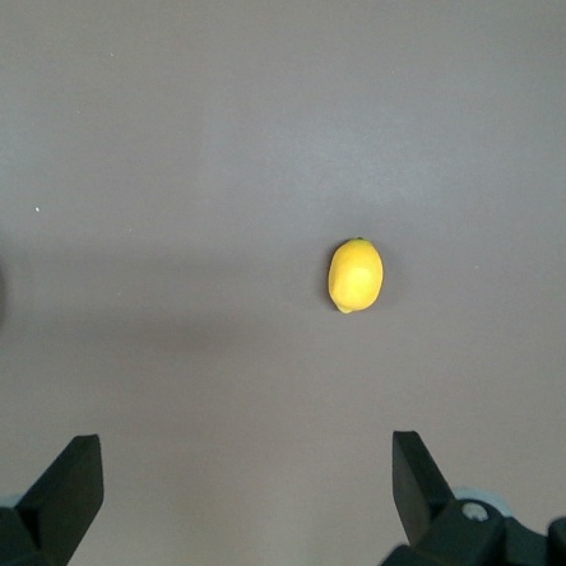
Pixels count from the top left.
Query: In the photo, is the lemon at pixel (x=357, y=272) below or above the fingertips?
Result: above
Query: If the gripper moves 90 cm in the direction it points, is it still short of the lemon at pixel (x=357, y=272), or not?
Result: no
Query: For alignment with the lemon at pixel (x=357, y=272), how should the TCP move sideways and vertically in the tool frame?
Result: 10.5 cm right, 0.0 cm up
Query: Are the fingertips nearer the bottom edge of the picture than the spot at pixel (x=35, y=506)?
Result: no
